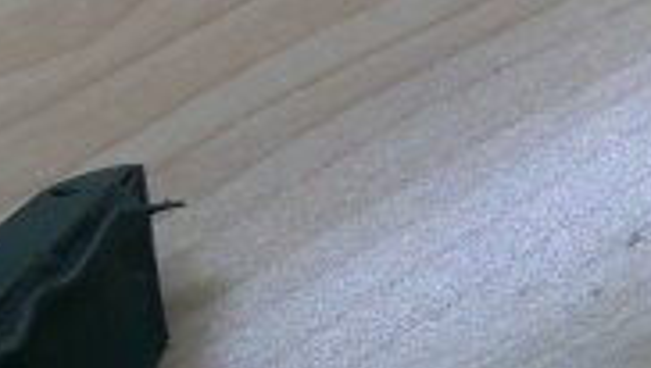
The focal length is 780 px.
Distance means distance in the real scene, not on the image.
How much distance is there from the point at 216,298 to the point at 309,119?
0.100 feet

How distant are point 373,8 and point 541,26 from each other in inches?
1.07

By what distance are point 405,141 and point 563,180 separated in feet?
0.078

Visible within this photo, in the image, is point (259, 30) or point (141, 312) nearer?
point (141, 312)

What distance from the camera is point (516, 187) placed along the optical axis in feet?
0.360

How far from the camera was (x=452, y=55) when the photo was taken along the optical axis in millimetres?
121

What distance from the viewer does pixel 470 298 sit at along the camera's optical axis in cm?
10.3

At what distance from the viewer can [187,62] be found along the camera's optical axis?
0.125 m

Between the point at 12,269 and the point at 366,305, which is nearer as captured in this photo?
the point at 12,269

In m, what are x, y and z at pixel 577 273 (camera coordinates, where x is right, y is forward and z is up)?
(0.035, 0.103, -0.012)

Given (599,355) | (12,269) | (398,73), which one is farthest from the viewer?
(398,73)

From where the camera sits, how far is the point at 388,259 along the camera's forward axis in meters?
0.106

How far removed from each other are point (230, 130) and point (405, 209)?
1.14 inches

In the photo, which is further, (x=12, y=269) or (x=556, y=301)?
(x=556, y=301)

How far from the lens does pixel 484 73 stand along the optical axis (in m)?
0.119

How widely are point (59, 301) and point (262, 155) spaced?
0.163 feet

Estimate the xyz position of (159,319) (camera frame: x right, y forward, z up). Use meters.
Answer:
(-0.021, 0.102, -0.018)

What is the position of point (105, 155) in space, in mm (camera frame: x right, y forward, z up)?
(-32, 118, 4)

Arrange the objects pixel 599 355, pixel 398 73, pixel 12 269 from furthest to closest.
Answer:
pixel 398 73 > pixel 599 355 > pixel 12 269

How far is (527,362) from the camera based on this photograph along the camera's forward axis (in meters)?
0.098

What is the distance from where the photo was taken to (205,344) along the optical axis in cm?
10.3

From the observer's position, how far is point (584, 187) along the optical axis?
10.9cm

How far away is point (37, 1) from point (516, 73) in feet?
0.256
